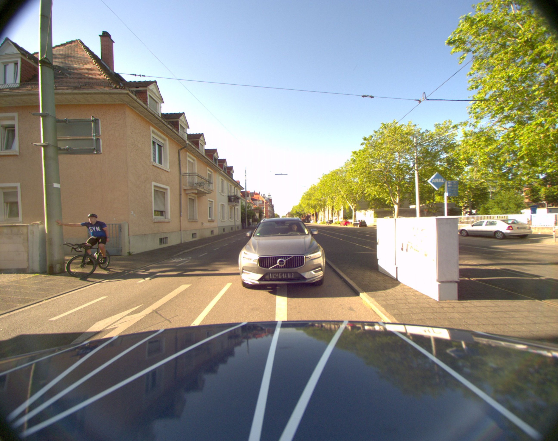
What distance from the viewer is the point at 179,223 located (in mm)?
13947

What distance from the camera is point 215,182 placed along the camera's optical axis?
849 inches

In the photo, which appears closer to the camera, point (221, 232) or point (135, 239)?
point (135, 239)

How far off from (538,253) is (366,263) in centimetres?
743

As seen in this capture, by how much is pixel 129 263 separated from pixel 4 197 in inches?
297

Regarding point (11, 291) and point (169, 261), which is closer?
point (11, 291)

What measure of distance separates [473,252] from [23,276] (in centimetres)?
1590

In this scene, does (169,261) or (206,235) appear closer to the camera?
(169,261)

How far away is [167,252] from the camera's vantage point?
1079 centimetres

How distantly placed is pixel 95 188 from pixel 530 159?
2644cm

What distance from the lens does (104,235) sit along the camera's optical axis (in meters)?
6.58

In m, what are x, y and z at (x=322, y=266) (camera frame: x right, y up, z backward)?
(0.88, -0.91, -4.07)

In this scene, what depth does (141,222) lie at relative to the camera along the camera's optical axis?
10180 millimetres

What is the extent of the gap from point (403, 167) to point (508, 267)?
30.7m

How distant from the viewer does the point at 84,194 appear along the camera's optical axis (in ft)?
30.2

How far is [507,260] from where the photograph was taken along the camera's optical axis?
6.76 metres

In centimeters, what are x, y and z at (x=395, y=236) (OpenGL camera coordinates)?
(258, -31, -436)

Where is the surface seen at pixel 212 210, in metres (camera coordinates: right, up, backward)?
(-7.26, 1.29, -20.91)

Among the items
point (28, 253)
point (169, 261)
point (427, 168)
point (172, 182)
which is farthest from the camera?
point (427, 168)

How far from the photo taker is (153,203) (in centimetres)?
1142

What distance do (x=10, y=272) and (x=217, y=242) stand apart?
10.3 meters

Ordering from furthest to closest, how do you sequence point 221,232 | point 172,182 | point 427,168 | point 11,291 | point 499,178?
1. point 499,178
2. point 427,168
3. point 221,232
4. point 172,182
5. point 11,291

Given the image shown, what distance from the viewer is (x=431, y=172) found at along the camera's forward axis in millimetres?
29305
